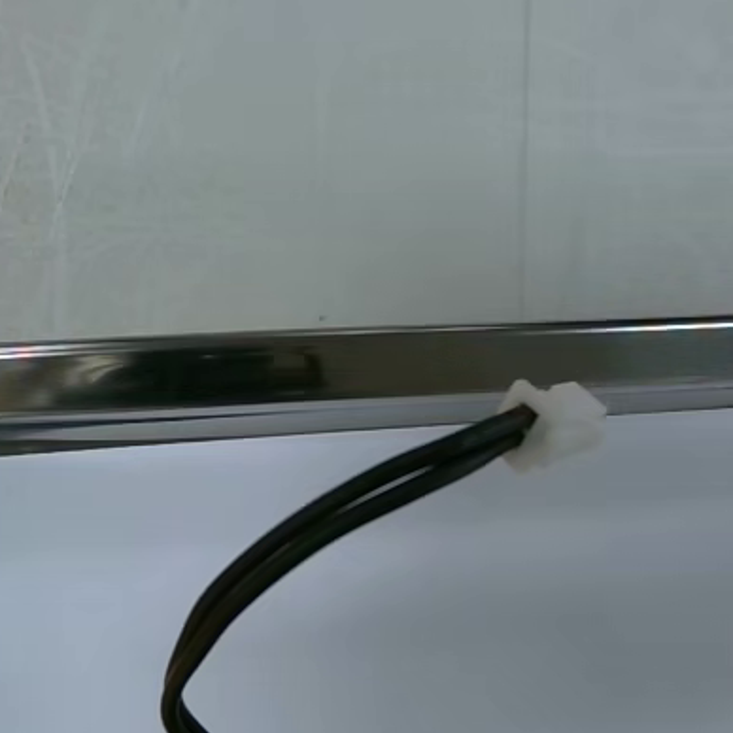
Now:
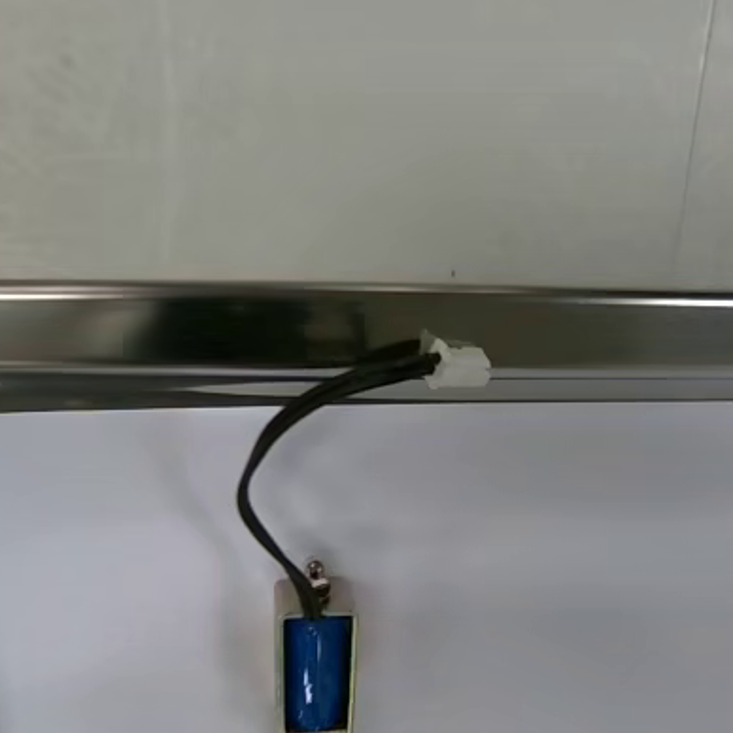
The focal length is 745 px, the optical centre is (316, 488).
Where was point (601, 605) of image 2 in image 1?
[493, 609]
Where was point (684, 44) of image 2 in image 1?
[504, 112]
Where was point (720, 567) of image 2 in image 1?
[600, 568]
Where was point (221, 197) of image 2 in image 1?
[107, 264]
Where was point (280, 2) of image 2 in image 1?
[145, 99]
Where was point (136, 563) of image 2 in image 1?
[55, 593]
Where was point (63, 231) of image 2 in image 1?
out of view
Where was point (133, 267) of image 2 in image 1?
[33, 329]
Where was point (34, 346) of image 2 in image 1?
out of view
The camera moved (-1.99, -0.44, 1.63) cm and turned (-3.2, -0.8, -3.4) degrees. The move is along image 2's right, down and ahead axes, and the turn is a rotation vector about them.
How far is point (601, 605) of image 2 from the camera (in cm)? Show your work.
Same point in image 1: (493, 609)
Lens distortion: small
Without the rotation = (493, 609) rotated by (3.2, 0.8, 3.4) degrees = (496, 577)
Disparity in x = 496 − 601 = -105 px
Pixels from centre = 496 − 316 = 180 px
Depth = (focal length × move right − pixels from centre × move ahead) / disparity = (745 × (-1.99) − 180 × 1.63) / (-105) = (-1482.55 − 293.4) / (-105) = -1775.95 / (-105) = 16.9 cm
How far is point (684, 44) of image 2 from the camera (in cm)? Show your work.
Same point in image 1: (504, 112)
Lens distortion: small
Without the rotation = (504, 112) rotated by (3.2, 0.8, 3.4) degrees = (545, 69)
Disparity in x = 545 − 684 = -139 px
Pixels from centre = 545 − 316 = 229 px
Depth = (focal length × move right − pixels from centre × move ahead) / disparity = (745 × (-1.99) − 229 × 1.63) / (-139) = (-1482.55 − 373.27) / (-139) = -1855.82 / (-139) = 13.4 cm
